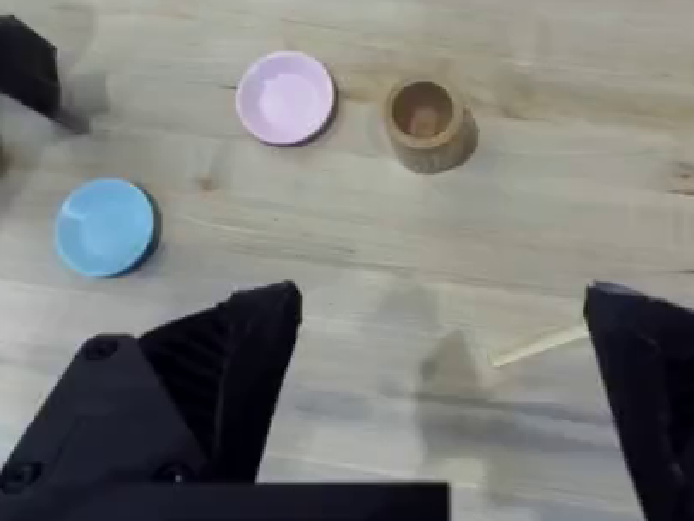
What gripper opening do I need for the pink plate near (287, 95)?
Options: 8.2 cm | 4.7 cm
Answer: 8.2 cm
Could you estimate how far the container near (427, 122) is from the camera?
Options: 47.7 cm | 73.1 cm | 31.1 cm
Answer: 47.7 cm
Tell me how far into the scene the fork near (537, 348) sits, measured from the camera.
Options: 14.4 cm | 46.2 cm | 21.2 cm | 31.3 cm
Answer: 46.2 cm
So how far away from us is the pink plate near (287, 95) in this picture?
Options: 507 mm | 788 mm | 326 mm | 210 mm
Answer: 507 mm
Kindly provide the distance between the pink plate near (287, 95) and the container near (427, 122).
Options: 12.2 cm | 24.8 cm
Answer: 12.2 cm
